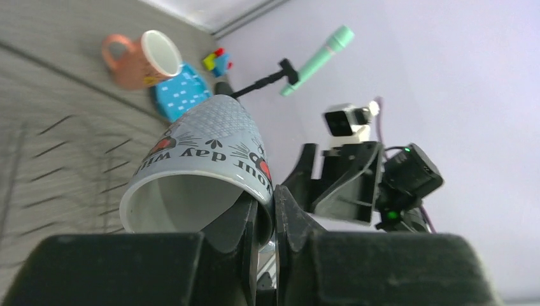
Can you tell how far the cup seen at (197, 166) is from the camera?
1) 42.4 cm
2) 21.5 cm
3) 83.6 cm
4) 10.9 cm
4
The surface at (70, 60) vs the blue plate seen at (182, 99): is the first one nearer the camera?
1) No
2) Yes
2
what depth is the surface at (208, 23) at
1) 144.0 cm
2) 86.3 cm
2
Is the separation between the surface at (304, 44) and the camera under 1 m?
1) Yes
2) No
1
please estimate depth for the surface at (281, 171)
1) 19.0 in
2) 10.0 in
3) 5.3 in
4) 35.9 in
4
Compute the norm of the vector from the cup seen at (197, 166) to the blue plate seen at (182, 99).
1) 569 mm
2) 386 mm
1
